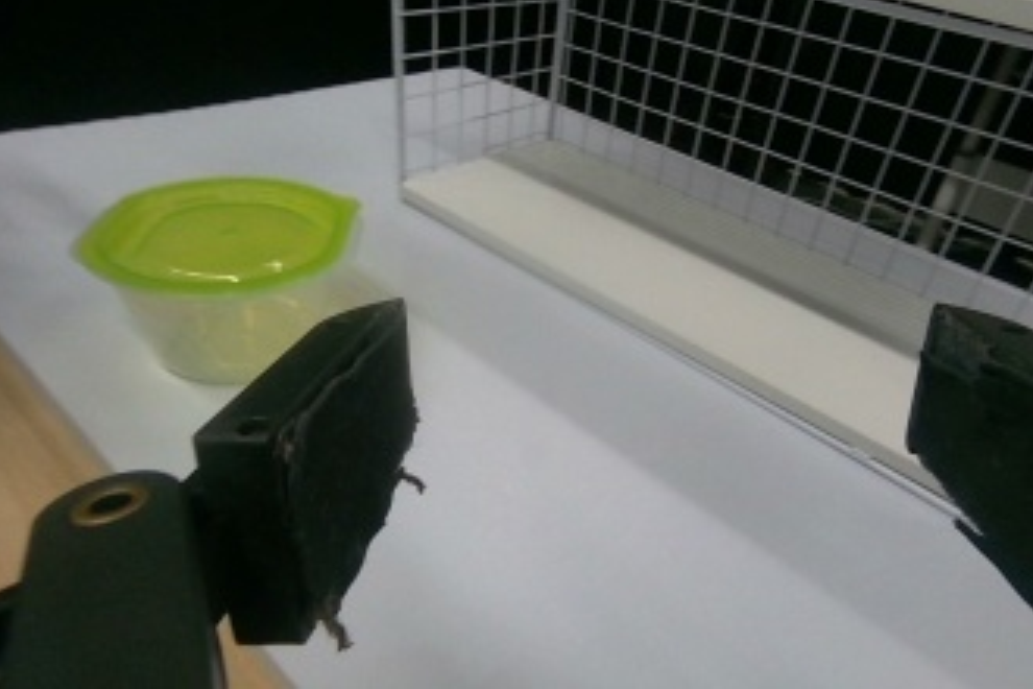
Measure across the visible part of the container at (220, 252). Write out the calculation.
Actual size ≈ 10.1 cm
Edge pixels: (136, 322), (329, 194)
Apparent size = √((329 - 136)² + (322 - 194)²) = 232 px
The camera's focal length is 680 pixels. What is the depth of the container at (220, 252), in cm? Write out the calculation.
Distance from the camera = focal length × actual size / apparent size = 680 × 10.1 / 232 = 29.6 cm
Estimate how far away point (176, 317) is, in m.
0.27
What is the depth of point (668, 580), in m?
0.25
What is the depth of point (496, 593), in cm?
23.9
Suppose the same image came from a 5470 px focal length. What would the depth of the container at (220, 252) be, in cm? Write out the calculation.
Distance from the camera = focal length × actual size / apparent size = 5470 × 10.1 / 232 = 238.1 cm
